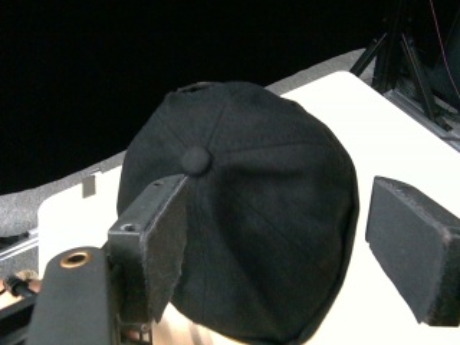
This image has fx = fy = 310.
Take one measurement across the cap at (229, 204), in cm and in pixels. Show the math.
Physical span: about 16.4 cm
Opposite edges: (123, 158), (348, 257)
Apparent span = sqrt((348 - 123)^2 + (257 - 158)^2) = 246 px
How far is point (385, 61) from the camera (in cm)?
141.6
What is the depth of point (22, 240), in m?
1.27
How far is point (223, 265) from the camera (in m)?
0.18
